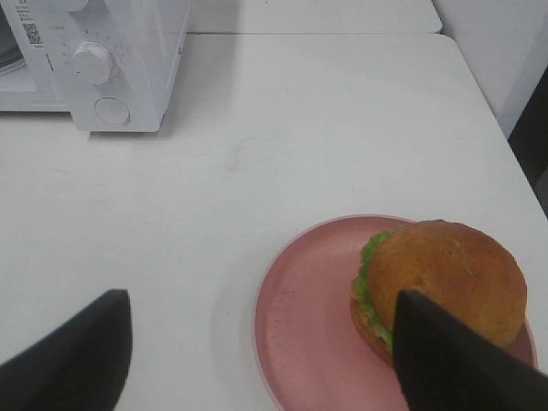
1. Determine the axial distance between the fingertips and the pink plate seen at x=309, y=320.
213 mm
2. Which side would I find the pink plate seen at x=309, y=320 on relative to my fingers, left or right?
right
